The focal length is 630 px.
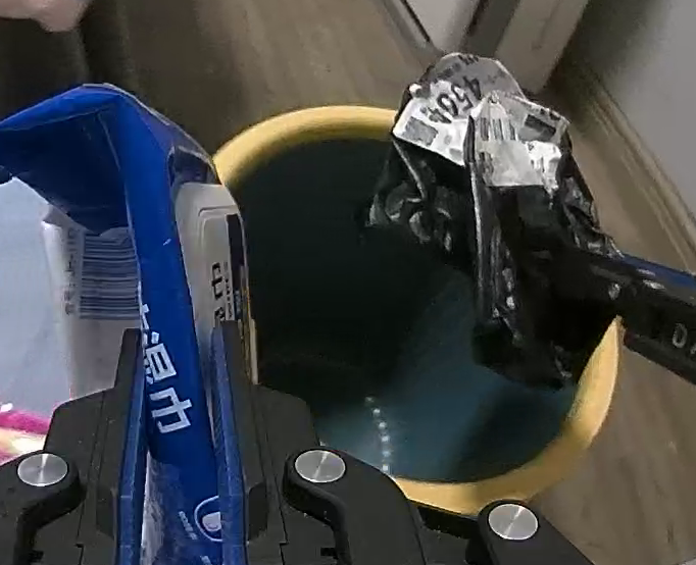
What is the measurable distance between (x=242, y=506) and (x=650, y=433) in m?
0.73

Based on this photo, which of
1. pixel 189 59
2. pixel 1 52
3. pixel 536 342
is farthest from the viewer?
pixel 189 59

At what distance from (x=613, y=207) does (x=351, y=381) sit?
0.56 meters

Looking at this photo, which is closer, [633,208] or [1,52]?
[1,52]

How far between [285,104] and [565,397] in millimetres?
578

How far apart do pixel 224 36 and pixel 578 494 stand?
2.496 ft

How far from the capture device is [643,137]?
89.3cm

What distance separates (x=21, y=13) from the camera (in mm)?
274

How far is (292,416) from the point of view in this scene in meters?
0.10

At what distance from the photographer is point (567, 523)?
1.915 ft

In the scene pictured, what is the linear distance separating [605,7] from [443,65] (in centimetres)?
83.0

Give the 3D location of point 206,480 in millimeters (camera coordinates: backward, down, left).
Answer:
(-105, 35, 23)

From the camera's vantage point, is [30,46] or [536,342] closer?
[536,342]

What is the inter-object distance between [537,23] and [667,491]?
2.228 feet

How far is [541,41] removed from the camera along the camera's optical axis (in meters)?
0.92

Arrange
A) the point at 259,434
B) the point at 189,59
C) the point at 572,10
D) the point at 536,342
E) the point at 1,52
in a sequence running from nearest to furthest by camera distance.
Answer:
the point at 259,434
the point at 536,342
the point at 1,52
the point at 189,59
the point at 572,10

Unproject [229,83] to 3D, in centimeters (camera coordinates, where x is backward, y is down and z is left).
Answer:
(-79.1, -26.4, 15.3)

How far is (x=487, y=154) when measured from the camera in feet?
0.76

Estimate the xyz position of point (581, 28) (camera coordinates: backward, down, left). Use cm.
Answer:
(-97.6, -41.2, -42.6)

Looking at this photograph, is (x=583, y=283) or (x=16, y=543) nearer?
(x=16, y=543)

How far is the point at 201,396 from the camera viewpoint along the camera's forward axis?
106mm

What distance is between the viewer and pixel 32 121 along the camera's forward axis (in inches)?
4.30

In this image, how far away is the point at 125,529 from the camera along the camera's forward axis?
2.82 inches
